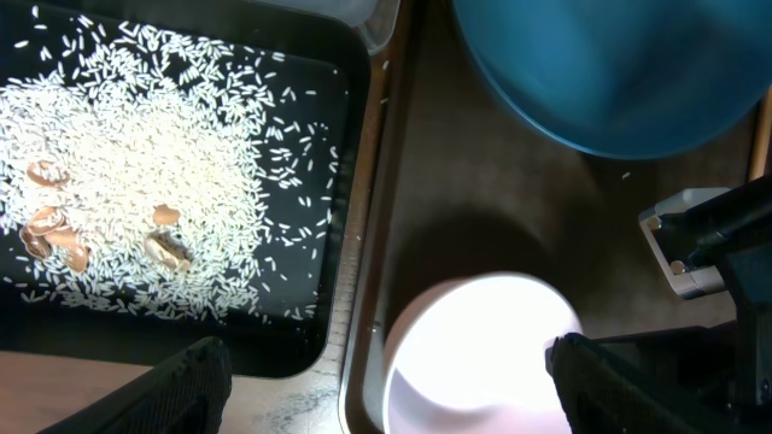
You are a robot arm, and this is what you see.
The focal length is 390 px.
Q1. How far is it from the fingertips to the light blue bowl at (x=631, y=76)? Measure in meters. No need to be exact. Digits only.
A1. 0.26

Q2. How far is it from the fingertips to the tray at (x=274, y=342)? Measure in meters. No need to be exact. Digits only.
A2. 0.16

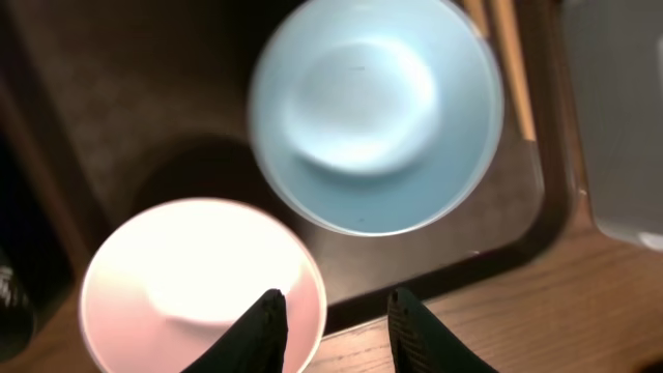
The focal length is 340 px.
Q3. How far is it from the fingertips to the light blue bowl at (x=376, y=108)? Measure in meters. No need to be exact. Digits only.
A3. 0.14

